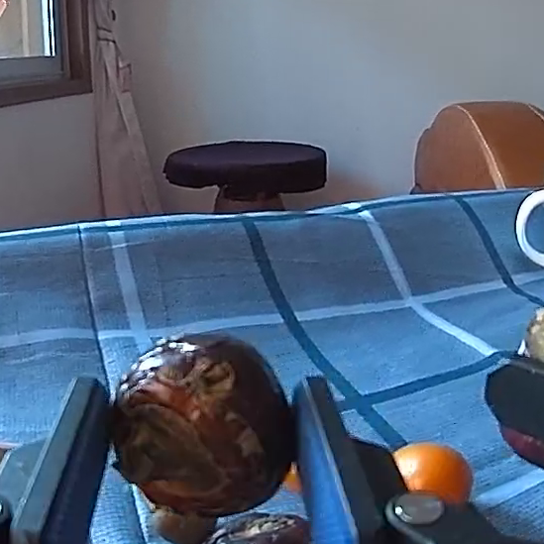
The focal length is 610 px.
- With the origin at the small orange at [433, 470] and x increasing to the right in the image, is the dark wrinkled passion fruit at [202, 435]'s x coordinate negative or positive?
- negative
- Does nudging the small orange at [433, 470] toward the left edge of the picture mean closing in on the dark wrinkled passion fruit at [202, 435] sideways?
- yes
